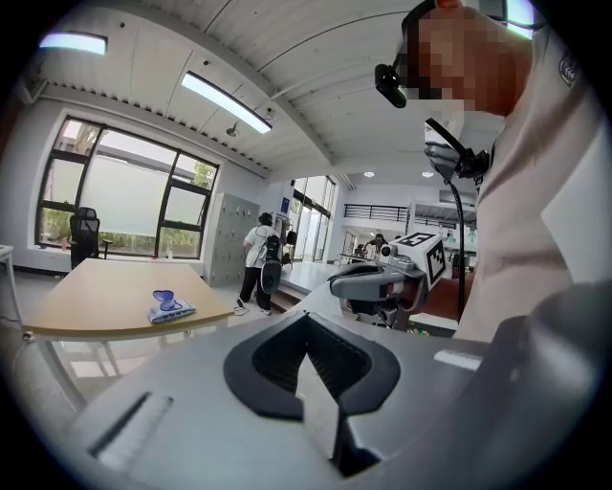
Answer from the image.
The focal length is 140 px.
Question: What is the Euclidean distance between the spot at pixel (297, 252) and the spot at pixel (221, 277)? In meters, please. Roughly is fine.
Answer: approximately 3.46 meters

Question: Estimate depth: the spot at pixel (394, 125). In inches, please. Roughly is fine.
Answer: approximately 59 inches

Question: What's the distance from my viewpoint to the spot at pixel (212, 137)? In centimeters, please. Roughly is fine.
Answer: approximately 232 centimeters

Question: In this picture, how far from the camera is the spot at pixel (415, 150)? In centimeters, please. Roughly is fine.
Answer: approximately 182 centimeters

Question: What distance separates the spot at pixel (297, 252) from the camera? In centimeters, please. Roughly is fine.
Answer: approximately 589 centimeters

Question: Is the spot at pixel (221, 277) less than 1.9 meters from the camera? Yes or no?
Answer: no

